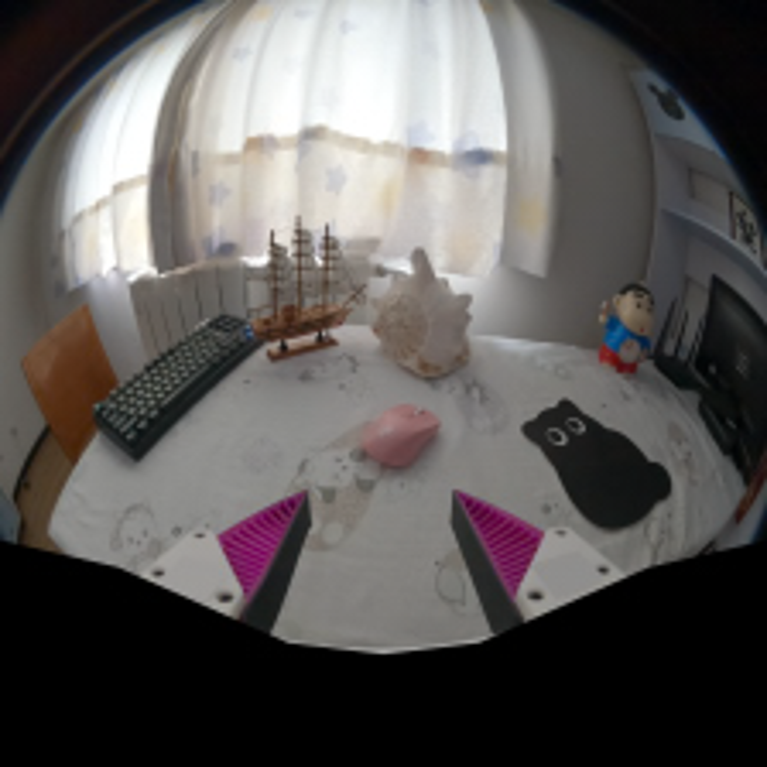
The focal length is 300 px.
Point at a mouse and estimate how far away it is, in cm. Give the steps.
Location: (398, 436)
Opposite edges: (376, 457), (422, 411)
Size in pixels = √((422 - 376)² + (457 - 411)²) = 65 px
Real size ≈ 7.7 cm
Distance from the camera = focal length × real size / size in pixels = 300 × 7.7 / 65 = 35.5 cm
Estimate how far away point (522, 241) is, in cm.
68.5
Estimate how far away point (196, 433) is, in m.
0.34
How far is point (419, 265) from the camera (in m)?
0.47
